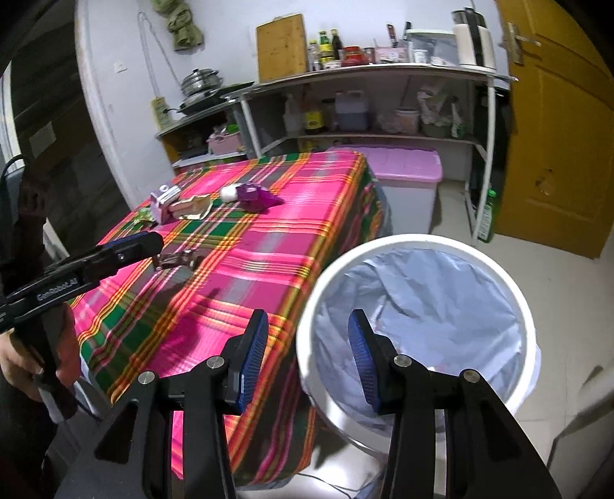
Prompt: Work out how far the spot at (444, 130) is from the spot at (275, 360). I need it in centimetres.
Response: 113.8 cm.

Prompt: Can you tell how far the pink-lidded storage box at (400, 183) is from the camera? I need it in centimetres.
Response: 79.8 cm.

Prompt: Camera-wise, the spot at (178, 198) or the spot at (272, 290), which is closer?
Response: The spot at (272, 290).

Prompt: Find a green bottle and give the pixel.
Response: (487, 217)

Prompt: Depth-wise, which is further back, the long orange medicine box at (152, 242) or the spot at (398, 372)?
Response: I can't find the long orange medicine box in this picture.

